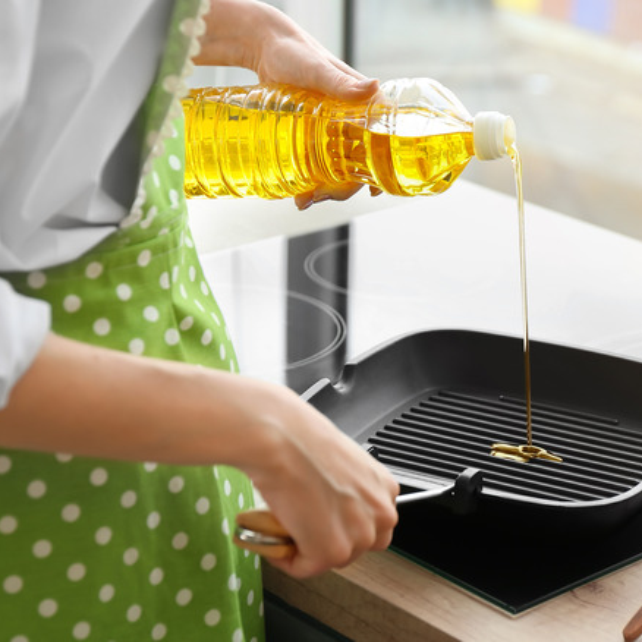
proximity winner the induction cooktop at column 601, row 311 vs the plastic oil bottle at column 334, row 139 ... the plastic oil bottle
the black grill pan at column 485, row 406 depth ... 134 centimeters
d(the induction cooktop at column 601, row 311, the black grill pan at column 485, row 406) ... 25 centimeters
